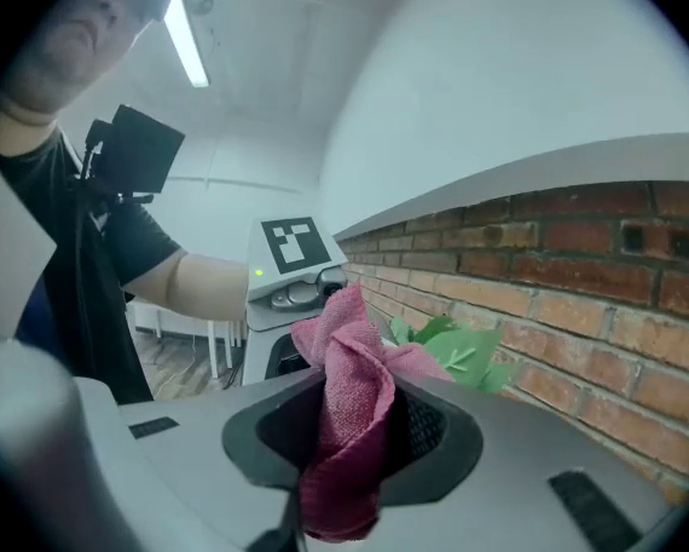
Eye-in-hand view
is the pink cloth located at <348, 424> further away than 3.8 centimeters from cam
Yes.
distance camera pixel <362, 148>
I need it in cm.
Along the camera's viewing axis, pixel <362, 148> is 73.4 centimeters out.
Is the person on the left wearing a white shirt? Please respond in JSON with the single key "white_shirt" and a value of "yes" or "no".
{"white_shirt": "no"}
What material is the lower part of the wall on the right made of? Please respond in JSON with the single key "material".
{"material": "brick"}
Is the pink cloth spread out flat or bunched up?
The pink cloth is bunched up and twisted.
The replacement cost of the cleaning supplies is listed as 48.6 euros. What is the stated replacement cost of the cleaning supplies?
48.6 euros
